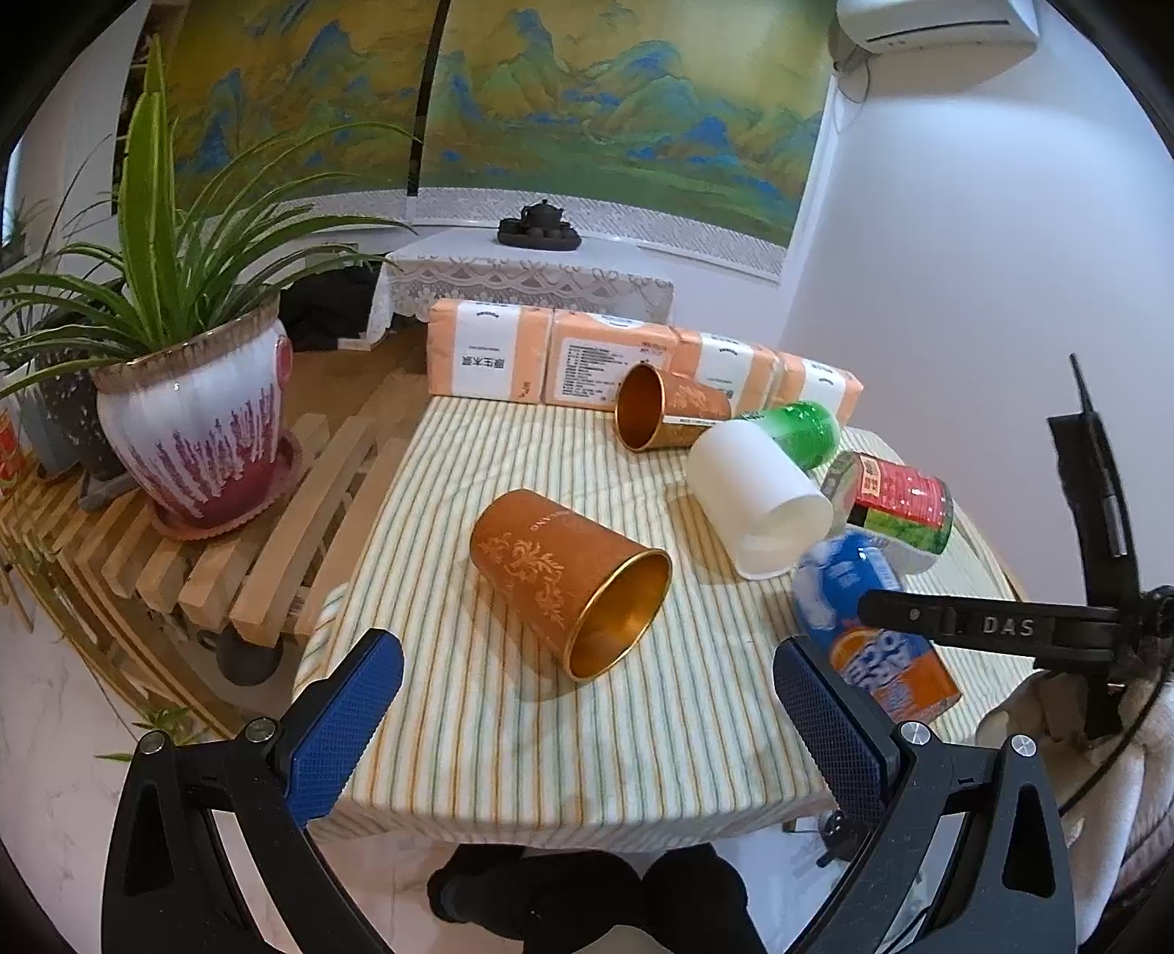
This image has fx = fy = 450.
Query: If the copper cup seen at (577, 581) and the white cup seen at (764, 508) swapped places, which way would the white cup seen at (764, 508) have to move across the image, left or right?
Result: left
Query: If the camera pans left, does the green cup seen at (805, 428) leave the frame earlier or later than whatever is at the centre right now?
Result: earlier
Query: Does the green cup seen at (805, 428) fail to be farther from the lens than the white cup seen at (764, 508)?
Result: no
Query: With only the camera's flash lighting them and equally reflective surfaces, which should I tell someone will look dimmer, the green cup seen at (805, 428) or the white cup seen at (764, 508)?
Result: the green cup
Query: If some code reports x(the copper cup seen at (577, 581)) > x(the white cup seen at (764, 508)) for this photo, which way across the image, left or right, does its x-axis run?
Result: left
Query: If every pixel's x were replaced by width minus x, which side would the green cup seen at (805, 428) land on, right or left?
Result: left
